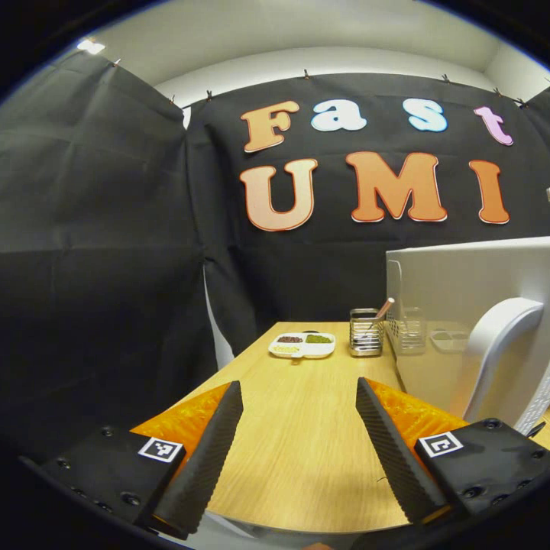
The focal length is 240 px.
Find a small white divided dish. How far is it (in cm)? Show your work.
Location: (302, 344)
Endpoints: (270, 344), (335, 345)
Span in the image = √((335 - 270)² + (345 - 344)²) = 65 px
Real span ≈ 16.3 cm
Depth = focal length × real span / span in the image = 240 × 16.3 / 65 = 60.2 cm
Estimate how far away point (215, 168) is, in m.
0.971
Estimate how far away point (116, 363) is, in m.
0.526
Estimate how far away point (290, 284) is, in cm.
96.0
